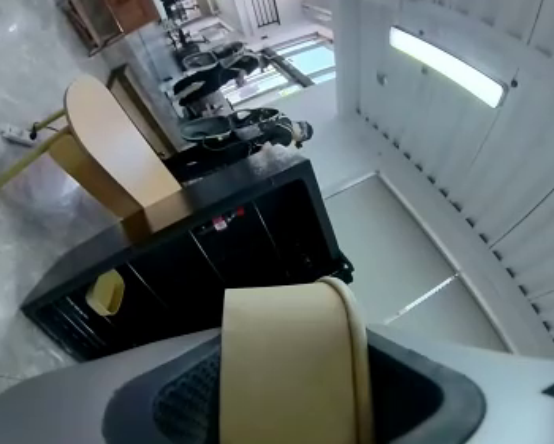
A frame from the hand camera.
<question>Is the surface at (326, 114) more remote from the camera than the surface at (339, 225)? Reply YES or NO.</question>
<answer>YES.</answer>
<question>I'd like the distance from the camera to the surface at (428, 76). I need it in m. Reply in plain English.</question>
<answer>1.73 meters or so.</answer>
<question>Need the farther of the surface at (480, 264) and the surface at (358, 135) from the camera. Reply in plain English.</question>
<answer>That's the surface at (358, 135).</answer>
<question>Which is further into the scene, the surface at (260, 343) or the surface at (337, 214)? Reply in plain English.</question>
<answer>The surface at (337, 214), by depth.</answer>
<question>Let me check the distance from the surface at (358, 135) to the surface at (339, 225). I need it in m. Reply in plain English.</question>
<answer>Somewhere around 1.39 meters.</answer>
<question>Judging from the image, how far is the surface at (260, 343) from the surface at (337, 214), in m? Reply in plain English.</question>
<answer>~2.79 meters</answer>
